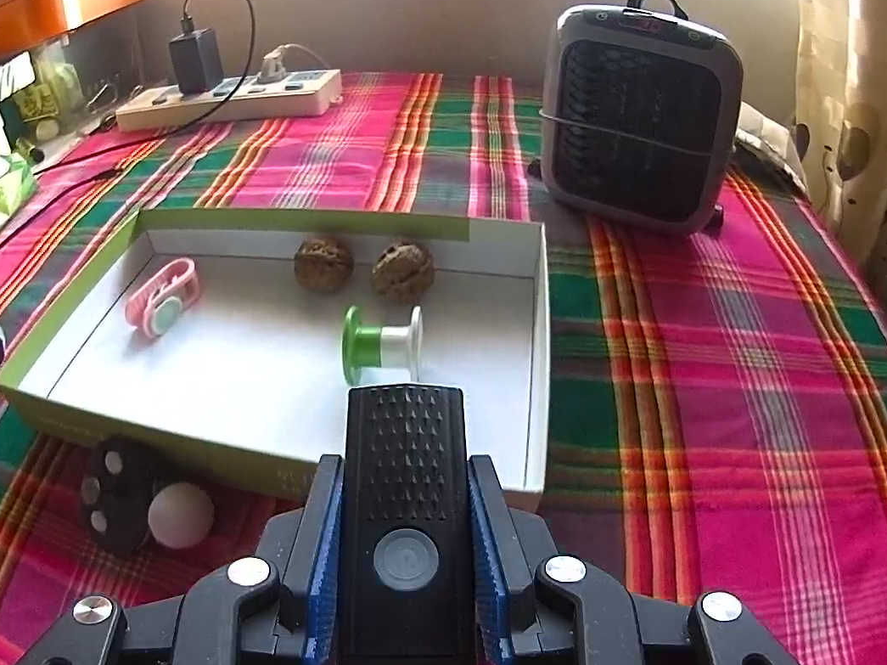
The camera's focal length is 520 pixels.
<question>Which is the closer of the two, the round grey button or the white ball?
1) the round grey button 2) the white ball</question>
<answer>1) the round grey button</answer>
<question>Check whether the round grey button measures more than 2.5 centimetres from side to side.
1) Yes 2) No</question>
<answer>2) No</answer>
